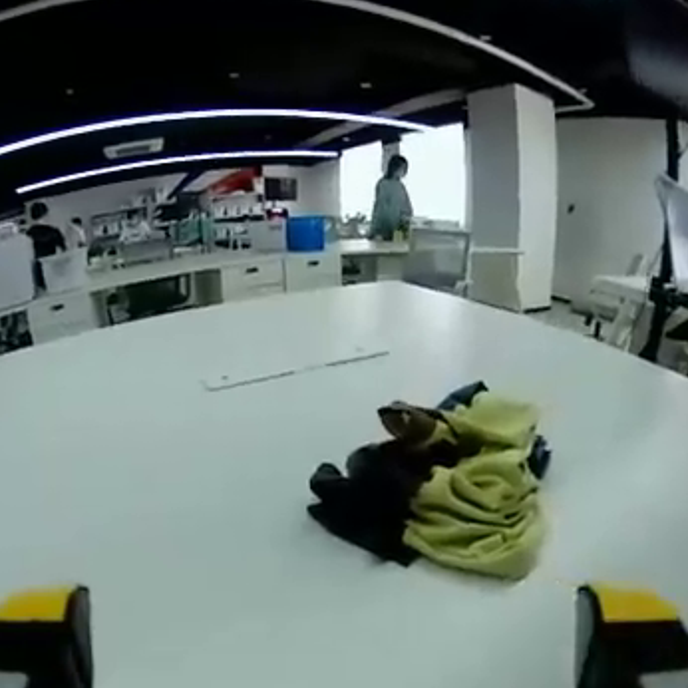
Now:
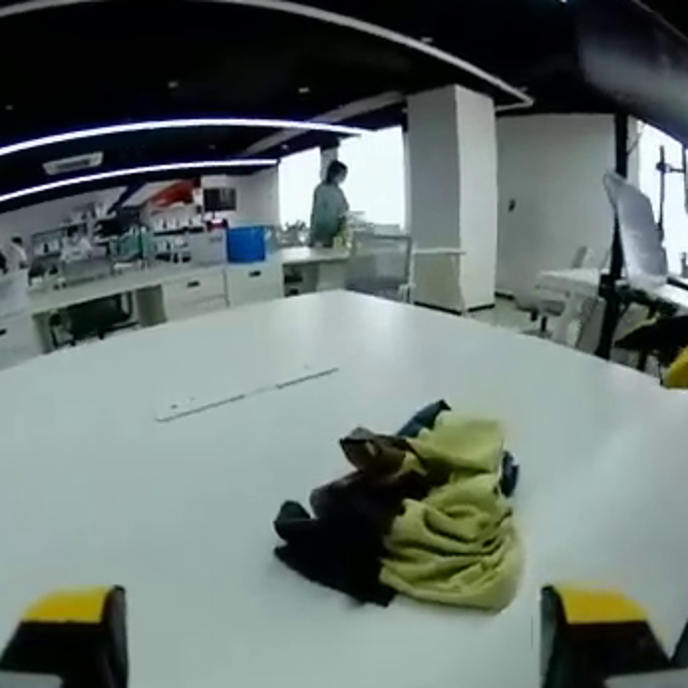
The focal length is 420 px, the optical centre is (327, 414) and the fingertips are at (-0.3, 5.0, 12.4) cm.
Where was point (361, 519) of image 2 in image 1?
[393, 484]
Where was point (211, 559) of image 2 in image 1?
[244, 515]
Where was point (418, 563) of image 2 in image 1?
[440, 527]
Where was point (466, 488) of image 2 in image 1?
[494, 460]
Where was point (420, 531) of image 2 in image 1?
[445, 496]
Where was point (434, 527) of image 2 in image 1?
[459, 494]
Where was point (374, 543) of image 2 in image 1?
[402, 506]
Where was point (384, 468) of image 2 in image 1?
[418, 435]
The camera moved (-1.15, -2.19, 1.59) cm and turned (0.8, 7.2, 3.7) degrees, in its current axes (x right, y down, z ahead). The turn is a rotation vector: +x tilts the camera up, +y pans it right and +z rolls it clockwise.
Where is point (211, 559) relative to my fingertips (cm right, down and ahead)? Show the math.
Same point in image 1: (244, 515)
Lens distortion: too large to triangulate
Depth ≈ 30.6 cm
Right of the camera ≈ -9.1 cm
Down from the camera ≈ 11.4 cm
From the fingertips = (right, down, depth) − fingertips = (-9.1, 11.4, 30.6) − (-0.3, 5.0, 12.4) = (-8.8, 6.4, 18.2) cm
If I closed now, would that point be between the fingertips? no
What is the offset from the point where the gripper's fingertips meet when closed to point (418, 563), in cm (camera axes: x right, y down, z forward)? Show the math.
Same point in image 1: (440, 527)
Lens distortion: too large to triangulate
Depth ≈ 26.9 cm
Right of the camera ≈ 6.2 cm
Down from the camera ≈ 10.2 cm
From the fingertips = (right, down, depth) − fingertips = (6.2, 10.2, 26.9) − (-0.3, 5.0, 12.4) = (6.5, 5.2, 14.5) cm
If I closed now, would that point be between the fingertips? no
